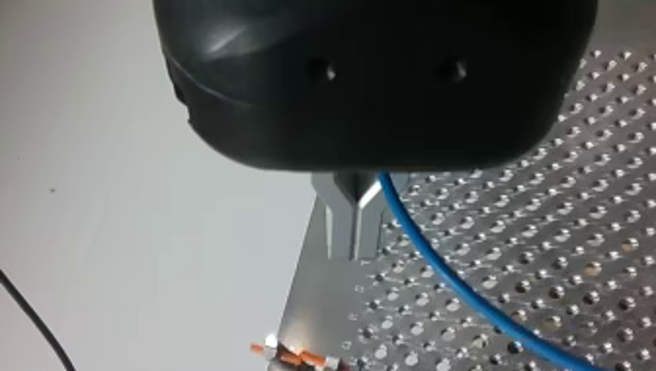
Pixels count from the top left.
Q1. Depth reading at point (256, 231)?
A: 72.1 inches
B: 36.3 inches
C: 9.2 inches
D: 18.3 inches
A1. D

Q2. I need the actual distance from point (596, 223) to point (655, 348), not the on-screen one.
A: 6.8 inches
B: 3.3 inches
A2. B

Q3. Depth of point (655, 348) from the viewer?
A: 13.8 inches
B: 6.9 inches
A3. A

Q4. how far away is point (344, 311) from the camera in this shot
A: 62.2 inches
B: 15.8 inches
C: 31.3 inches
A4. B

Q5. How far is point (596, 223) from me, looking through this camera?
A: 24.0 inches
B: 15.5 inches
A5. B

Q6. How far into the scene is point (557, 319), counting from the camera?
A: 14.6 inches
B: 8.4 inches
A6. A

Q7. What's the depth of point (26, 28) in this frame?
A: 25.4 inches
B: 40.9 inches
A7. A

